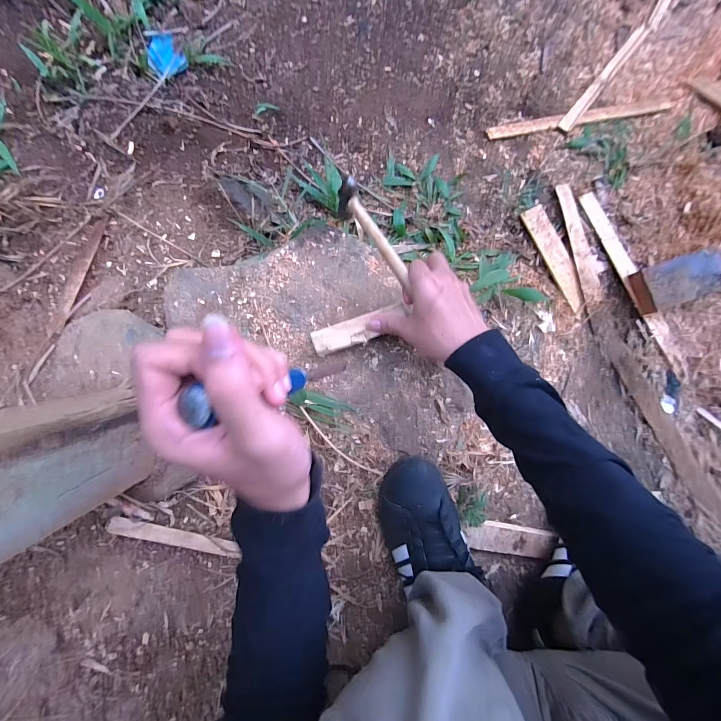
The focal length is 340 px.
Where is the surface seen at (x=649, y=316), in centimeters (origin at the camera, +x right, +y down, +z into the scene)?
(55.2, -8.4, 65.3)

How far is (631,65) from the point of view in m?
0.771

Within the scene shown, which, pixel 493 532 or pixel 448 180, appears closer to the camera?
pixel 493 532

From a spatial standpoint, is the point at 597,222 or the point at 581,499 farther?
the point at 597,222

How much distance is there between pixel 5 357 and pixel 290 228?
0.419m

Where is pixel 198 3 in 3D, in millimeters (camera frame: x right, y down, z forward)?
(-321, -709, 677)

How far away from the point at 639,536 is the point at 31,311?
0.718 meters

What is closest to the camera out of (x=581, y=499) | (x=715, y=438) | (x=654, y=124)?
(x=581, y=499)

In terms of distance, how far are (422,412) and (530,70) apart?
82.5 centimetres

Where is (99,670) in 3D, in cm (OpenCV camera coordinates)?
(-31.4, 37.3, 41.0)

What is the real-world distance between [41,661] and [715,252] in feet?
3.871

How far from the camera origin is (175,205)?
534 mm

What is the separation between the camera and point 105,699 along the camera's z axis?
0.410 meters

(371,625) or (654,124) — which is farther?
(654,124)

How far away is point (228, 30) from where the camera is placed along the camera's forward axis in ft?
2.191

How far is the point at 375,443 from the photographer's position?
1.548 ft

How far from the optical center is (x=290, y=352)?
1.484 feet

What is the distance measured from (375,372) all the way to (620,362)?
518 mm

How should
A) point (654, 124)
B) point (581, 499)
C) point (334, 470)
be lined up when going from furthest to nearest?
point (654, 124) > point (334, 470) > point (581, 499)

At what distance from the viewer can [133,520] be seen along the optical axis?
1.347 feet

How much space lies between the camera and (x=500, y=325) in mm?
617

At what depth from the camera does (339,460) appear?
1.552ft

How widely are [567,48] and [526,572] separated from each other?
107.7cm
